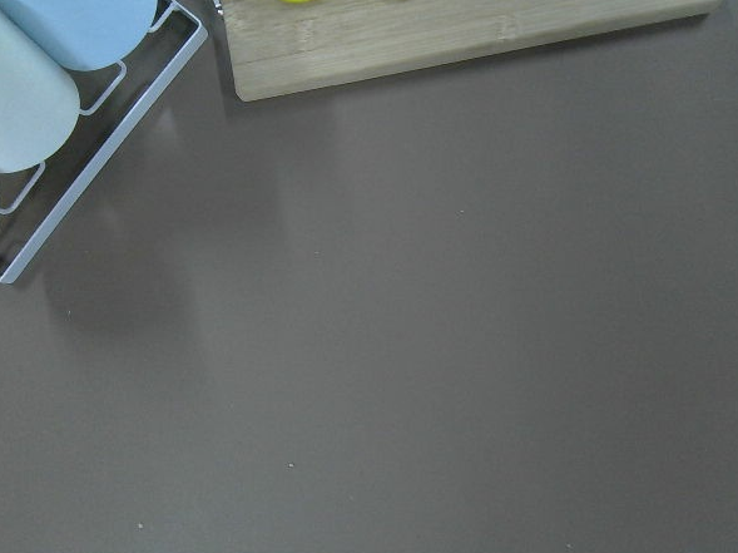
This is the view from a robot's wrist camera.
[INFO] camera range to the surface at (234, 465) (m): 0.392
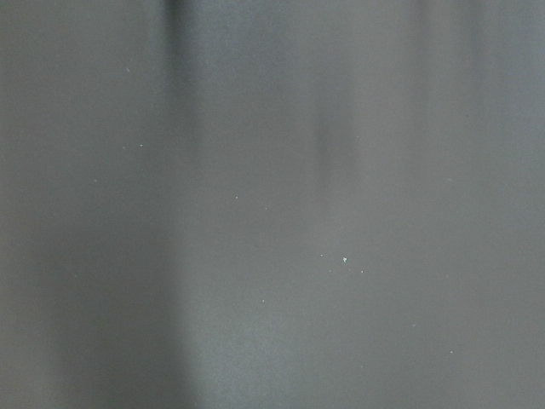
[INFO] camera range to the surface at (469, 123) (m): 0.332
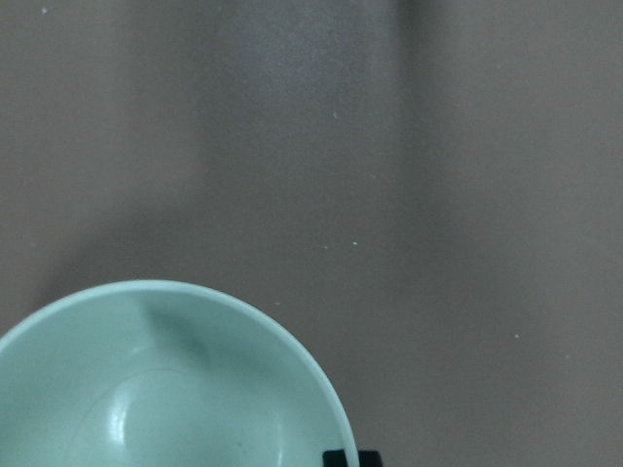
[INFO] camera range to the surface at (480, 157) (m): 0.205
